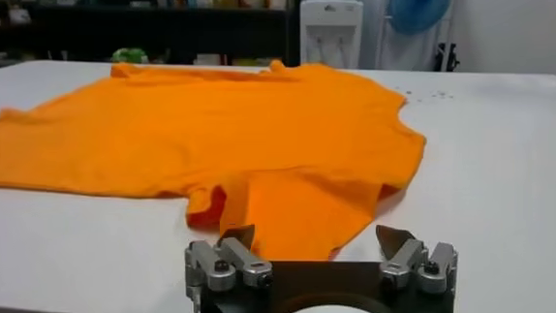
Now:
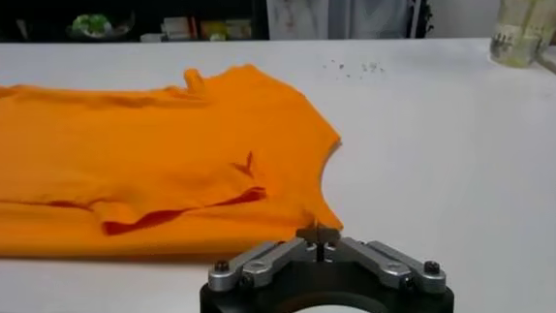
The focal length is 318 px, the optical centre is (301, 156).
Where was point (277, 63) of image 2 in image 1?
hidden
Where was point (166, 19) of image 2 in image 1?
[199, 56]
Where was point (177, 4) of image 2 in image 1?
[212, 42]
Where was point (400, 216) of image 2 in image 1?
[541, 236]
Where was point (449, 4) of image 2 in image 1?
[475, 53]
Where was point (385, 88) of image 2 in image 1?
[461, 113]
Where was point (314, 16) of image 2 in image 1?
[344, 57]
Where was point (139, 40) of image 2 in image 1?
hidden
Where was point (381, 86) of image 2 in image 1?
[456, 111]
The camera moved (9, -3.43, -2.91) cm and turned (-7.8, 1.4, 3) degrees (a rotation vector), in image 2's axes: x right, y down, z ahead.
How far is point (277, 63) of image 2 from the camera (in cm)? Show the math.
Same point in image 1: hidden, so can't triangulate
Depth ~ 58.1 cm
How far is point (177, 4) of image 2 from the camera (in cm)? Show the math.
Same point in image 1: (212, 42)
Lens distortion: small
Corrected for the turn = (212, 42) rotated by (7.8, -1.4, -3) degrees = (190, -5)
Shift in x = 190 - 177 = 13 px
Pixels from centre = 190 - 301 = -111 px
Depth = (focal length * move right - pixels from centre * move ahead) / shift = (318 * 9 - (-111) * (-2.91)) / 13 = (2862 - 323.01) / 13 = 2538.99 / 13 = 195.3 cm
